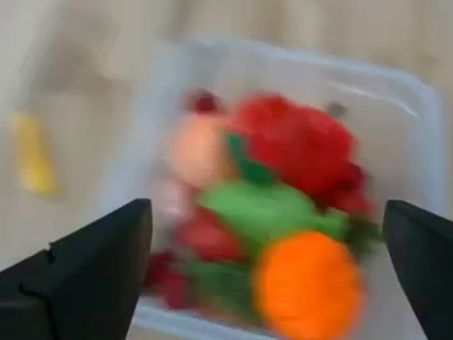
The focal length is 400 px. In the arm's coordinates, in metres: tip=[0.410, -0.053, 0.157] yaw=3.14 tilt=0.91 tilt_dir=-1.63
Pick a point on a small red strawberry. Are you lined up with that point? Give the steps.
Small red strawberry: at (203, 235)
Going straight down, the gripper lands at: (236, 302)
Offset right in the image ≈ -0.019 m
Offset up in the image ≈ 0.033 m
Image right, in the arm's axes = (cos(yaw), sin(yaw)) = (cos(3.14), sin(3.14)) = (-1.000, 0.002)
Image up, in the arm's axes = (-sin(yaw), cos(yaw)) = (-0.002, -1.000)
Move = offset right * image right + offset up * image up = -0.019 * (-1.000, 0.002) + 0.033 * (-0.002, -1.000) = (0.019, -0.033) m
Target = tip + move = (0.410, -0.053) + (0.019, -0.033) = (0.429, -0.086) m
Length of the move = sqrt(0.019^2 + (-0.033)^2) = 0.038 m
Lined up (within 0.02 m)? 0.038 >= 0.02, so no
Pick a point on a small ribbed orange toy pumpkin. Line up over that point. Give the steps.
Small ribbed orange toy pumpkin: at (310, 296)
Going straight down, the gripper lands at: (236, 302)
Offset right in the image ≈ 0.030 m
Offset up in the image ≈ -0.004 m
Image right, in the arm's axes = (cos(yaw), sin(yaw)) = (cos(3.14), sin(3.14)) = (-1.000, 0.002)
Image up, in the arm's axes = (-sin(yaw), cos(yaw)) = (-0.002, -1.000)
Move = offset right * image right + offset up * image up = 0.030 * (-1.000, 0.002) + (-0.004) * (-0.002, -1.000) = (-0.030, 0.004) m
Target = tip + move = (0.410, -0.053) + (-0.030, 0.004) = (0.380, -0.049) m
Length of the move = sqrt((-0.030)^2 + 0.004^2) = 0.030 m
Already lined up (within 0.02 m)? 0.030 >= 0.02, so no
